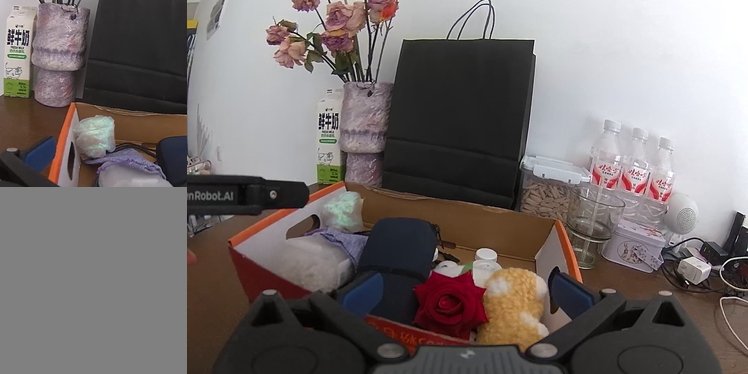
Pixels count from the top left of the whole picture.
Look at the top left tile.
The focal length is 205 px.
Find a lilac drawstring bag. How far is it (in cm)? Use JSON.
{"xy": [126, 157], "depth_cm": 23.6}
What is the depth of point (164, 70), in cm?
45.1
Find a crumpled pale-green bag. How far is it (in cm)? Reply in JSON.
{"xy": [96, 136], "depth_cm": 27.3}
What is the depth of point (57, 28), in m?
0.417
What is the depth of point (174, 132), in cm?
38.2
